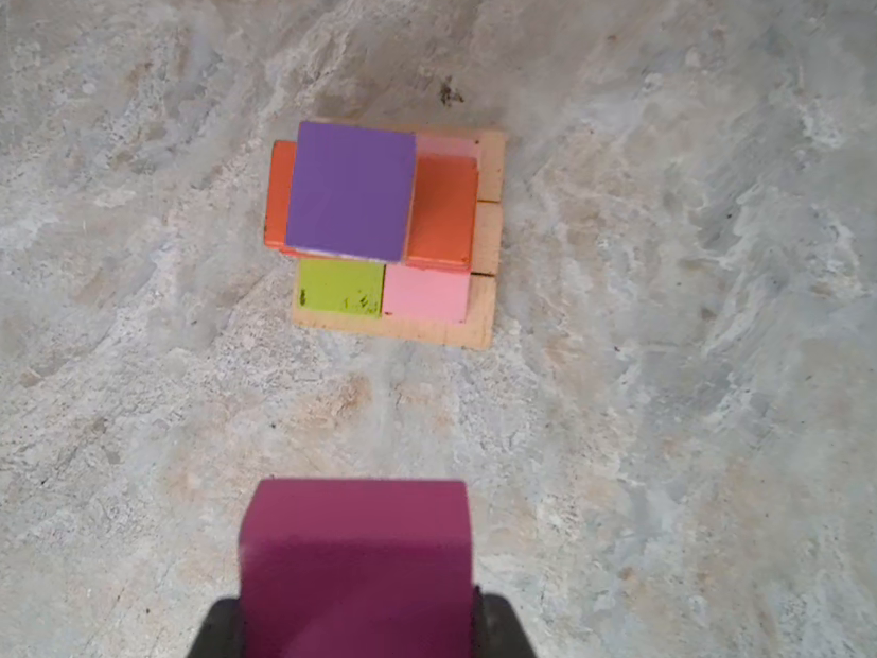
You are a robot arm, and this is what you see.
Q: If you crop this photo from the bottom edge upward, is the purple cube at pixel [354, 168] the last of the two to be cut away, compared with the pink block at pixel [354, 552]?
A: yes
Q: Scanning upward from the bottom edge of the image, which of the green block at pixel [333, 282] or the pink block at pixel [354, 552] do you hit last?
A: the green block
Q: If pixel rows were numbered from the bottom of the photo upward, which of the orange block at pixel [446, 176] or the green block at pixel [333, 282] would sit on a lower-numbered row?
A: the green block
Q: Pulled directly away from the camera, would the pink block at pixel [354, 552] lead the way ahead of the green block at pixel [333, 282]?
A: no
